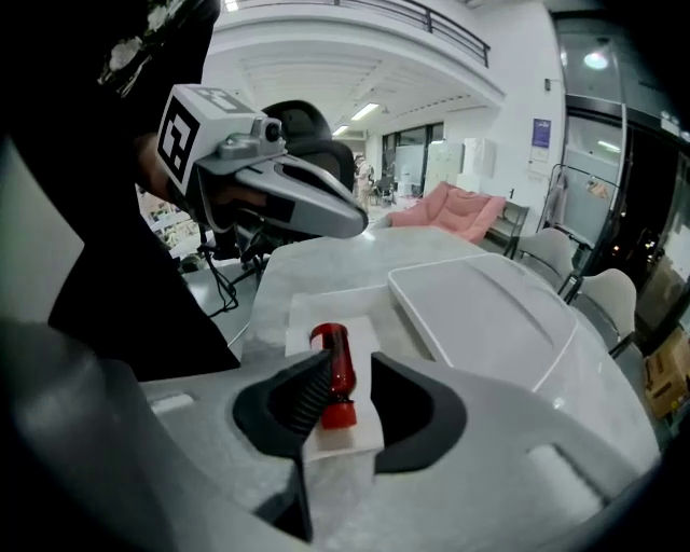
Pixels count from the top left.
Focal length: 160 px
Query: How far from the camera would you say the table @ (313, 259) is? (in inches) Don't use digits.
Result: seventeen inches
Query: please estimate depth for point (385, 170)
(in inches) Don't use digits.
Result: two hundred eleven inches
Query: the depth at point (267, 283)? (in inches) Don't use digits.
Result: fourteen inches
